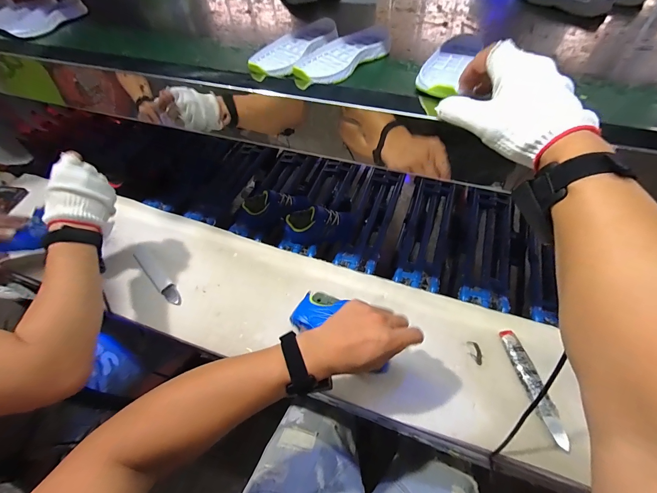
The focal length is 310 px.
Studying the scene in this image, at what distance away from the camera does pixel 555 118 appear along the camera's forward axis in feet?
0.905

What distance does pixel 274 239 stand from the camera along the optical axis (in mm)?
734

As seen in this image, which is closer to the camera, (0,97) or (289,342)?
(289,342)

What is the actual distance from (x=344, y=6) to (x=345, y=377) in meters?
0.775

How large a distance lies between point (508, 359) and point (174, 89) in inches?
30.75

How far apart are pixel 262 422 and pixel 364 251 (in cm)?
72.2

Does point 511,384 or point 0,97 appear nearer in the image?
point 511,384

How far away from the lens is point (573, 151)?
0.862ft

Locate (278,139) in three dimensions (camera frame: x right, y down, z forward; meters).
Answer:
(-0.139, -0.295, 0.852)

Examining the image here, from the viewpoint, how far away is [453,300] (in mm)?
555

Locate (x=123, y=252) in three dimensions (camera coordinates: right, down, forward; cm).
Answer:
(-42.4, 1.3, 63.3)

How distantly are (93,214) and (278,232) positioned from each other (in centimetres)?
35.4

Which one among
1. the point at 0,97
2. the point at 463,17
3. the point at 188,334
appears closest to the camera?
the point at 188,334

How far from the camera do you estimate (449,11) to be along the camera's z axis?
0.608 meters

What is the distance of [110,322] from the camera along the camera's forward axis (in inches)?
27.18

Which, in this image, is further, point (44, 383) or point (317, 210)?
point (317, 210)

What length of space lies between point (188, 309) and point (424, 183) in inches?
25.73

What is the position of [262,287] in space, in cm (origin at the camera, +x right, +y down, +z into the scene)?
(-12.8, 8.0, 59.0)

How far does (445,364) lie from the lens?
49.1cm

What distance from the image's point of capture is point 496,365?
0.484 meters

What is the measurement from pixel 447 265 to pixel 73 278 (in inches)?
34.15

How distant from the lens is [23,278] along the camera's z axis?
0.704m

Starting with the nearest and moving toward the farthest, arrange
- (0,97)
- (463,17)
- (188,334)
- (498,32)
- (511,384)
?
(511,384), (188,334), (463,17), (498,32), (0,97)
